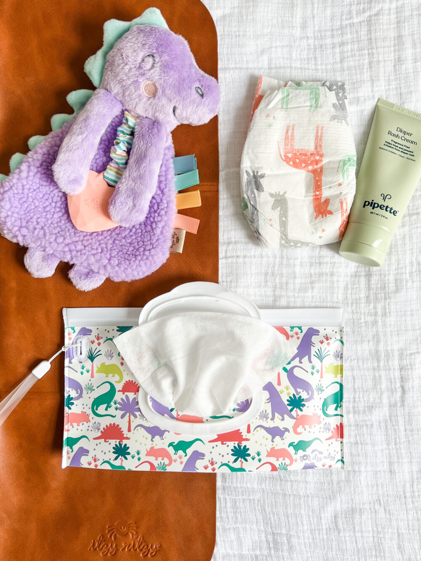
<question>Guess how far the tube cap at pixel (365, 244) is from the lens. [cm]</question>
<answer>42.2 cm</answer>
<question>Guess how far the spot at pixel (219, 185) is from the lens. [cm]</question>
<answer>45.5 cm</answer>
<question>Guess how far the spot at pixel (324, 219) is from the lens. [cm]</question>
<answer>42.5 cm</answer>
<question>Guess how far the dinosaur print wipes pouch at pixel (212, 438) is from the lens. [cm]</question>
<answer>43.1 cm</answer>
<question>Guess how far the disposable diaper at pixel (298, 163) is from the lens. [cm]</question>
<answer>42.8 cm</answer>
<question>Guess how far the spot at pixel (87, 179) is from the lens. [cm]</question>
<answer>40.4 cm</answer>
